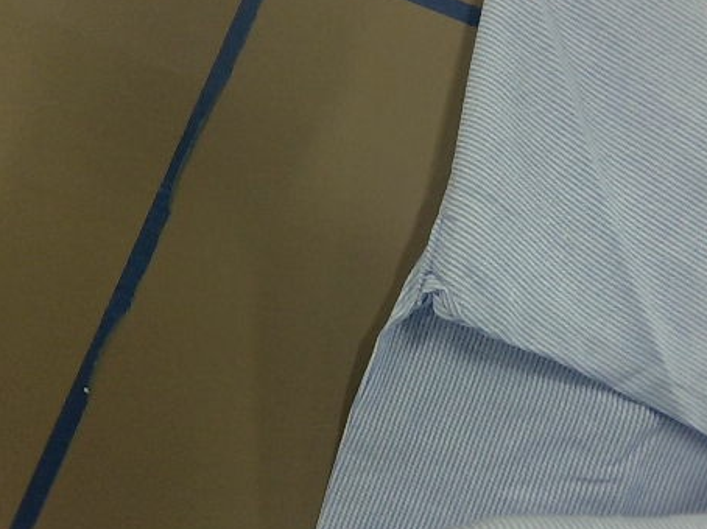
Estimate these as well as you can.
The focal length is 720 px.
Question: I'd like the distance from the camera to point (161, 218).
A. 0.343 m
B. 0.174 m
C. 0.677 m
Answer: A

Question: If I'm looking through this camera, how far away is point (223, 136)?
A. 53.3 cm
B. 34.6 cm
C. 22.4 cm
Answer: B

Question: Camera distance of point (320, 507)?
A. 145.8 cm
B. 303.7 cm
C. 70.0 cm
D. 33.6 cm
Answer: D

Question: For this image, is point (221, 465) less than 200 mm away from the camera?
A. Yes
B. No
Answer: B

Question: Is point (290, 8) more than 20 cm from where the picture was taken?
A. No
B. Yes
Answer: B

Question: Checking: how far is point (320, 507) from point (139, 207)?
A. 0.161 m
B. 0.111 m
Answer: A

